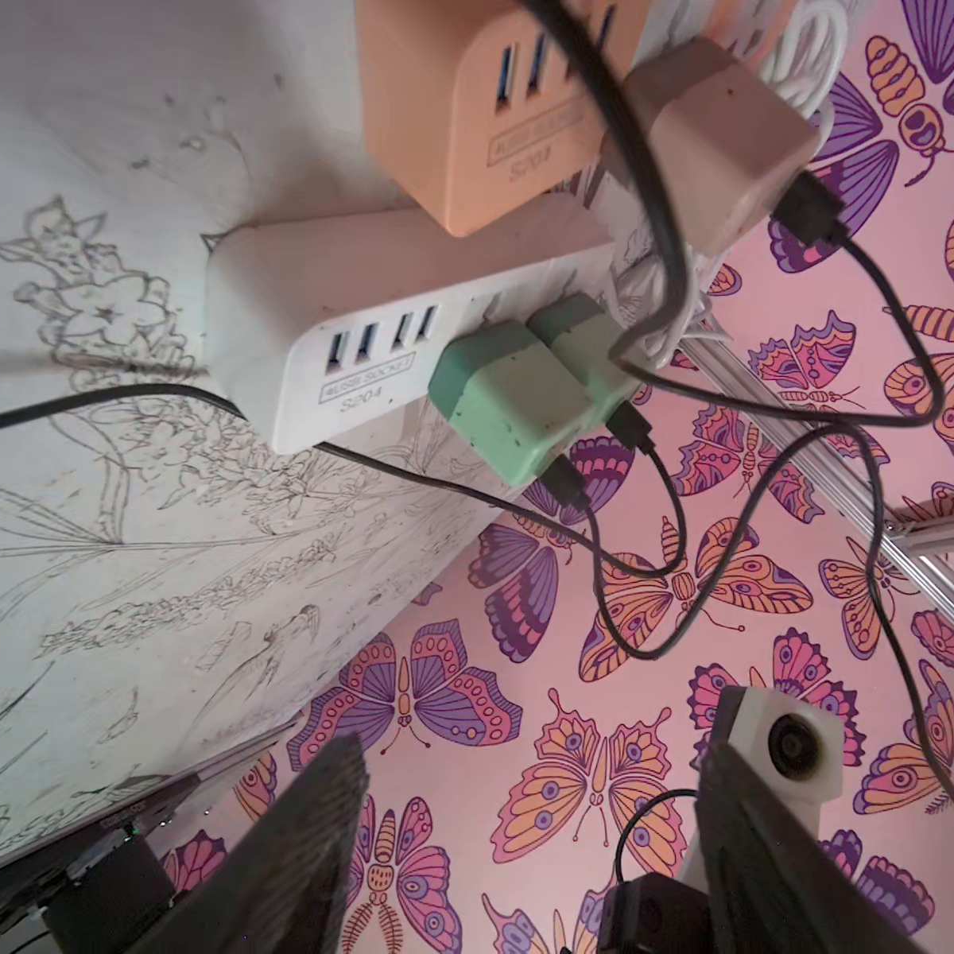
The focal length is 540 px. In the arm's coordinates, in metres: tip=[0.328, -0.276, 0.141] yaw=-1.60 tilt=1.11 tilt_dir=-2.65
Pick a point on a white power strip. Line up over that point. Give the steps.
White power strip: pixel (308, 331)
Going straight down, the gripper lands at: (114, 279)
Gap right in the picture ≈ 0.022 m
Gap up in the picture ≈ -0.010 m
Picture right, in the arm's axes = (cos(yaw), sin(yaw)) = (cos(-1.60), sin(-1.60)) = (-0.029, -1.000)
Picture up, in the arm's axes = (-sin(yaw), cos(yaw)) = (1.000, -0.029)
Move = gap right × picture right + gap up × picture up = 0.022 × (-0.029, -1.000) + (-0.010) × (1.000, -0.029) = (-0.011, -0.022) m
Goal = tip + move = (0.328, -0.276) + (-0.011, -0.022) = (0.317, -0.298) m
Distance to move = √((-0.011)² + (-0.022)²) = 0.025 m
Lined up already (within 0.02 m)? 0.025 ≥ 0.02, so no
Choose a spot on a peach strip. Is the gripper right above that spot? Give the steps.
Peach strip: pixel (458, 125)
Going straight down, the gripper lands at: (114, 279)
Gap right in the picture ≈ 0.072 m
Gap up in the picture ≈ 0.009 m
Picture right, in the arm's axes = (cos(yaw), sin(yaw)) = (cos(-1.60), sin(-1.60)) = (-0.029, -1.000)
Picture up, in the arm's axes = (-sin(yaw), cos(yaw)) = (1.000, -0.029)
Move = gap right × picture right + gap up × picture up = 0.072 × (-0.029, -1.000) + 0.009 × (1.000, -0.029) = (0.007, -0.072) m
Goal = tip + move = (0.328, -0.276) + (0.007, -0.072) = (0.335, -0.348) m
Distance to move = √(0.007² + (-0.072)²) = 0.072 m
Lined up (within 0.02 m)? 0.072 ≥ 0.02, so no
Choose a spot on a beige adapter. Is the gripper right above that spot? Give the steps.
Beige adapter: pixel (712, 141)
Going straight down, the gripper lands at: (114, 279)
Gap right in the picture ≈ 0.127 m
Gap up in the picture ≈ -0.014 m (measured parallel to the ground, though from here the point appears above the landing spot)
Picture right, in the arm's axes = (cos(yaw), sin(yaw)) = (cos(-1.60), sin(-1.60)) = (-0.029, -1.000)
Picture up, in the arm's axes = (-sin(yaw), cos(yaw)) = (1.000, -0.029)
Move = gap right × picture right + gap up × picture up = 0.127 × (-0.029, -1.000) + (-0.014) × (1.000, -0.029) = (-0.018, -0.127) m
Goal = tip + move = (0.328, -0.276) + (-0.018, -0.127) = (0.310, -0.403) m
Distance to move = √((-0.018)² + (-0.127)²) = 0.128 m
Lined up (within 0.02 m)? 0.128 ≥ 0.02, so no
